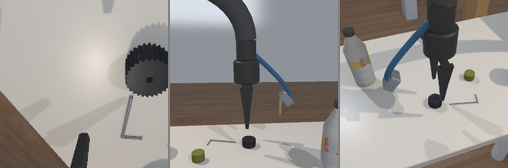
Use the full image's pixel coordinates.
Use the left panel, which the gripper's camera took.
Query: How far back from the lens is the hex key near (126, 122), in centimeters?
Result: 21.0 cm
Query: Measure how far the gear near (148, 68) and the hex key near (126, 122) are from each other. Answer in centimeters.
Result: 9.8 cm
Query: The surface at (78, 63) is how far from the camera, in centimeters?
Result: 17.0 cm
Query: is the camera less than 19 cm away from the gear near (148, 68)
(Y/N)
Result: Y
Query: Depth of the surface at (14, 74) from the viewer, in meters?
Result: 0.193 m
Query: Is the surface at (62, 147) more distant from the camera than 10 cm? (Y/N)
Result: Y
